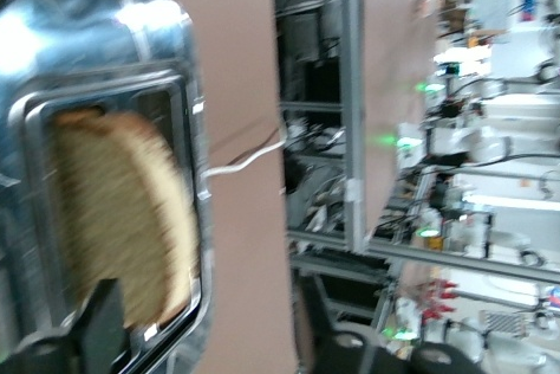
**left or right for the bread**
left

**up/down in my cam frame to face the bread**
up

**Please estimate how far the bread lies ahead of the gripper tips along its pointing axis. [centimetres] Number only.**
3.7

